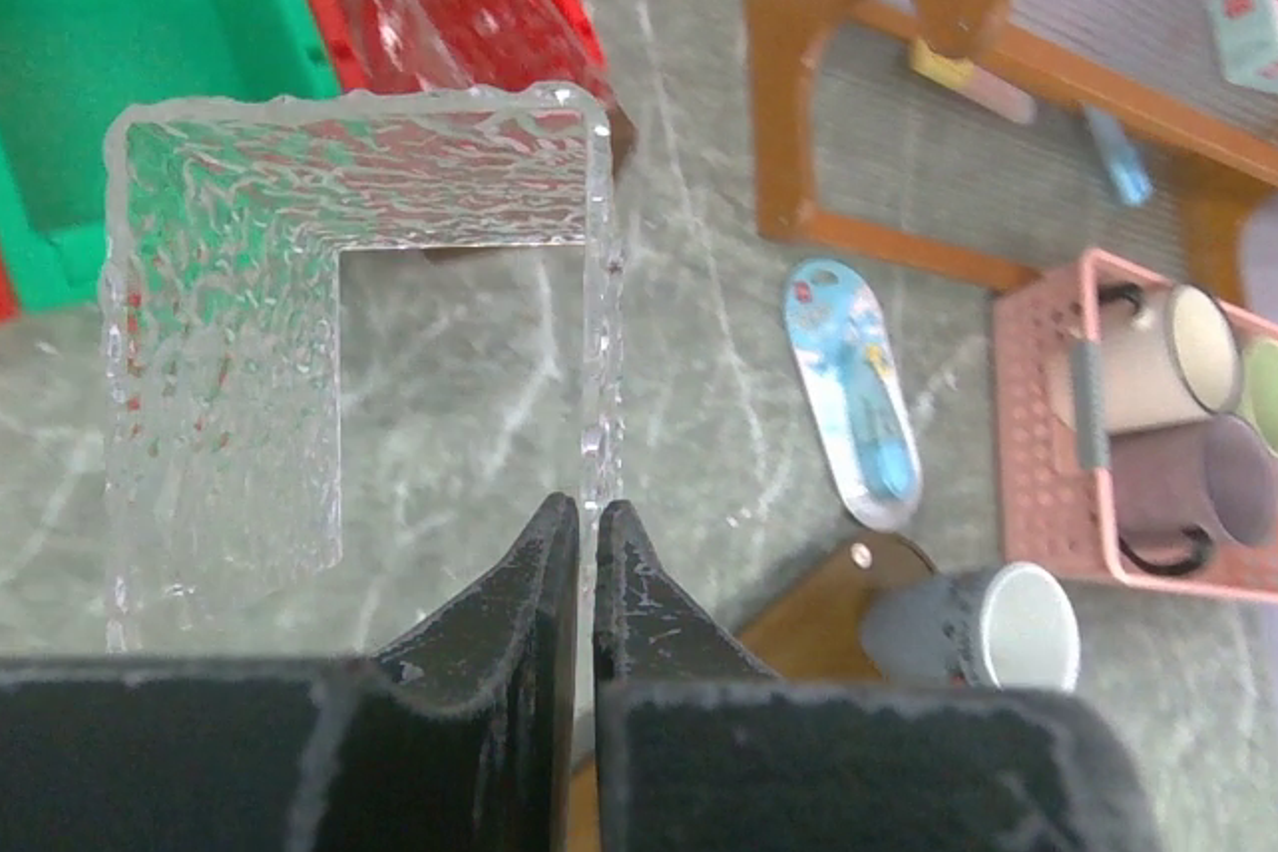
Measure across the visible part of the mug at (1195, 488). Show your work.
Physical size ≈ 8.5 cm
Edges: (1183, 427), (1210, 558)
Size in the image = √((1210 - 1183)² + (558 - 427)²) = 134 px
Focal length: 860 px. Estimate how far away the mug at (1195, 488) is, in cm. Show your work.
Distance from the camera = focal length × physical size / size in the image = 860 × 8.5 / 134 = 54.6 cm
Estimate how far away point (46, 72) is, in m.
0.34
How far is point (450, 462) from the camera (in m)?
0.39
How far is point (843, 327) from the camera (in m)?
0.53
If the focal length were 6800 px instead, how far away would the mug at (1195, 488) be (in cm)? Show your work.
Distance from the camera = focal length × physical size / size in the image = 6800 × 8.5 / 134 = 431.3 cm
